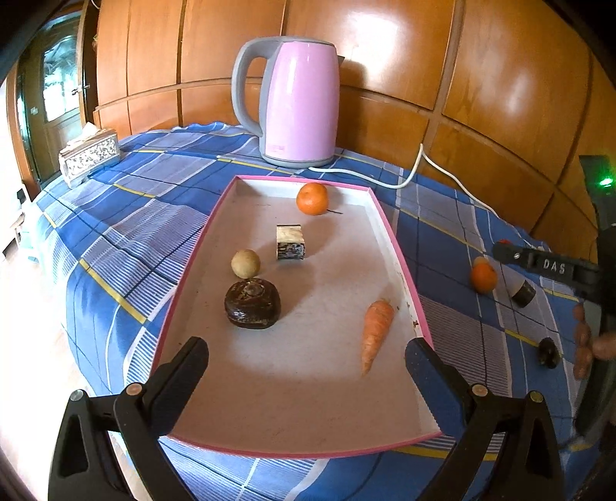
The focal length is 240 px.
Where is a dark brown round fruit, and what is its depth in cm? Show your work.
Pixel: (253, 300)
Edge pixels: (224, 303), (280, 303)
Size in the image = 280 - 224 = 56 px
True size ~ 4.0 cm
Distance = focal length * true size / size in the image = 240 * 4.0 / 56 = 17.1 cm
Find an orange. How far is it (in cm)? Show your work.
Pixel: (313, 200)
Edge pixels: (296, 199), (328, 199)
Size in the image = 328 - 296 = 32 px
True size ~ 3.7 cm
Distance = focal length * true size / size in the image = 240 * 3.7 / 32 = 27.8 cm
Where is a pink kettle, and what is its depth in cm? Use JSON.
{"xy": [296, 127], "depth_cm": 33.4}
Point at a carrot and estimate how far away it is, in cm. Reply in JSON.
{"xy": [379, 315], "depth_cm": 17.0}
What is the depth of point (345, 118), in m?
0.46
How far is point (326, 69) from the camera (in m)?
0.28
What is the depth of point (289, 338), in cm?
17.0
